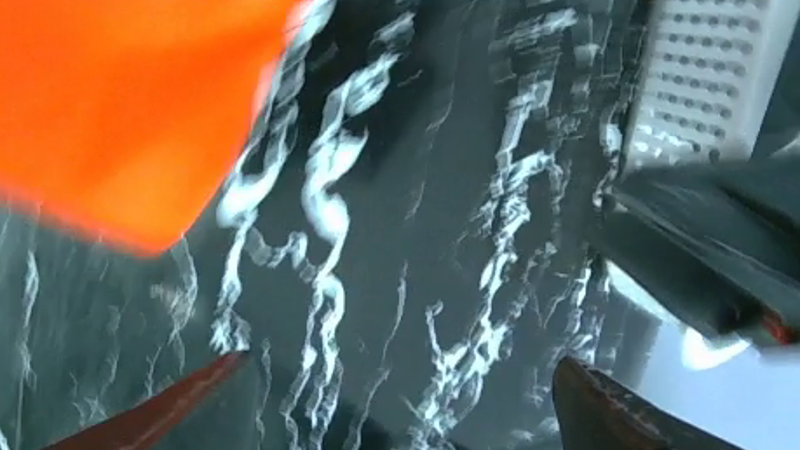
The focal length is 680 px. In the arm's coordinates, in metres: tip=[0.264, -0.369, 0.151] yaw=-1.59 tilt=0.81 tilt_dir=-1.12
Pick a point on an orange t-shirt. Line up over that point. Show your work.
Orange t-shirt: at (68, 30)
Where the gripper would land: (172, 221)
Gap right in the image ~ -0.017 m
Gap up in the image ~ 0.060 m
Image right, in the arm's axes = (cos(yaw), sin(yaw)) = (cos(-1.59), sin(-1.59)) = (-0.019, -1.000)
Image up, in the arm's axes = (-sin(yaw), cos(yaw)) = (1.000, -0.019)
Move = gap right * image right + gap up * image up = -0.017 * (-0.019, -1.000) + 0.060 * (1.000, -0.019) = (0.060, 0.016) m
Goal = tip + move = (0.264, -0.369) + (0.060, 0.016) = (0.324, -0.353) m
Length of the move = sqrt(0.060**2 + 0.016**2) = 0.062 m
Already lined up (within 0.02 m)? 0.062 >= 0.02, so no
